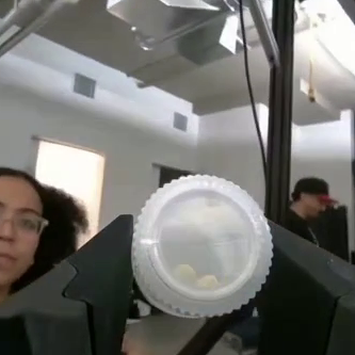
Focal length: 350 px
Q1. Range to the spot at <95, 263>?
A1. 7.1 cm or so.

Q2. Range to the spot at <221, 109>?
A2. 446.1 cm or so.

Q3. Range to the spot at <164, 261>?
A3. 7.3 cm or so.

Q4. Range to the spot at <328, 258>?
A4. 7.5 cm or so.

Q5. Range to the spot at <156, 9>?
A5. 212.6 cm or so.

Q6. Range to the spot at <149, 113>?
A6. 416.8 cm or so.

